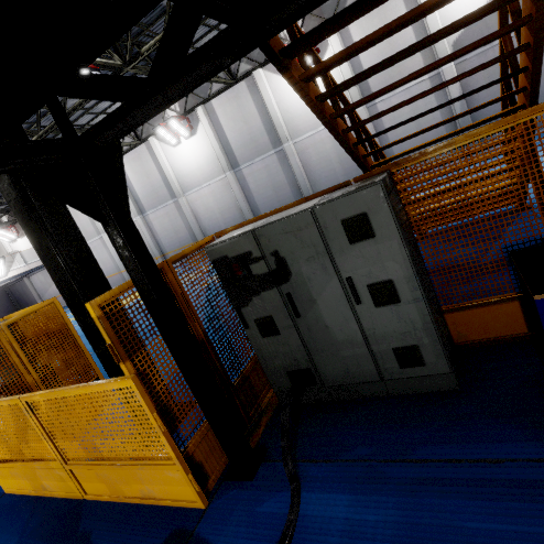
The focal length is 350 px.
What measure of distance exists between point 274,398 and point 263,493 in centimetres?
140

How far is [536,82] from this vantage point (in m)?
3.57

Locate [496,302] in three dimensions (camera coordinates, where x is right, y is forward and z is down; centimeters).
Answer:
(236, 363, 31)

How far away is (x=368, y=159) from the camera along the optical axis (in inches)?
202

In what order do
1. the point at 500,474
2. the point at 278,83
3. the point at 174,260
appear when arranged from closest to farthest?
the point at 500,474
the point at 174,260
the point at 278,83

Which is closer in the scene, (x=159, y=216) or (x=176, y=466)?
(x=176, y=466)

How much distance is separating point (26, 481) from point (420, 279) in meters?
5.80

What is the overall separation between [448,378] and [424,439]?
0.67 metres

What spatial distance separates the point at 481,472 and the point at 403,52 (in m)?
3.61

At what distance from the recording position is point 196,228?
22.6m

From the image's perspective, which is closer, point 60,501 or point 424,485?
point 424,485

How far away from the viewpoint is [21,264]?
24.9 metres

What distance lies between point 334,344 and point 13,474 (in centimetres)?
491

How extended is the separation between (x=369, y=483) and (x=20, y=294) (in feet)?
130

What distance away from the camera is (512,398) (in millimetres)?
3108

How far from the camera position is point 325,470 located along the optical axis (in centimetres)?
333

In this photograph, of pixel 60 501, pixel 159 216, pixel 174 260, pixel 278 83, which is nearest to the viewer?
pixel 174 260

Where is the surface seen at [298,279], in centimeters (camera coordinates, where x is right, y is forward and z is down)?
(29, 367, 6)

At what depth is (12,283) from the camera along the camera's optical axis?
1335 inches

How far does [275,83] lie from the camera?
1723 centimetres

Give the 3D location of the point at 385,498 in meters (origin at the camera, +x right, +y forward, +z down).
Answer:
(0.89, 2.83, 1.74)

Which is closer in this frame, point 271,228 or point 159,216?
point 271,228

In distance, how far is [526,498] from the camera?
7.80 feet
